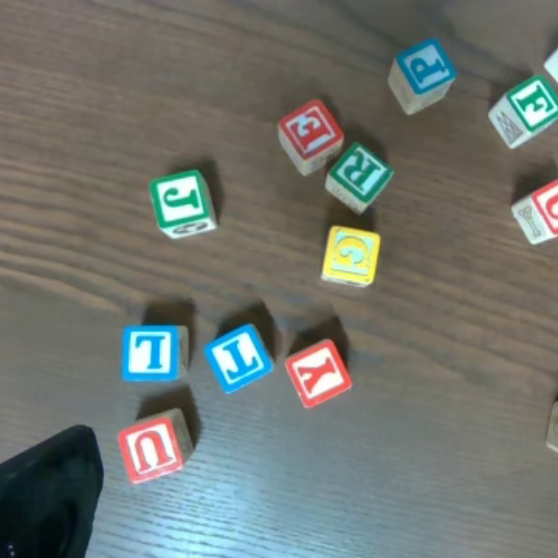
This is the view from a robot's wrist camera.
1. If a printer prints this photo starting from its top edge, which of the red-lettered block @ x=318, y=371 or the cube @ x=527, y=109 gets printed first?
The cube.
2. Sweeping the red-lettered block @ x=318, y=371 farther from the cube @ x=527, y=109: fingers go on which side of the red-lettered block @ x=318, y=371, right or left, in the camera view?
Right.
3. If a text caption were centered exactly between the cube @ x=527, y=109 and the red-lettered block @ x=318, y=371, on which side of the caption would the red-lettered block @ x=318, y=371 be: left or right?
Left.
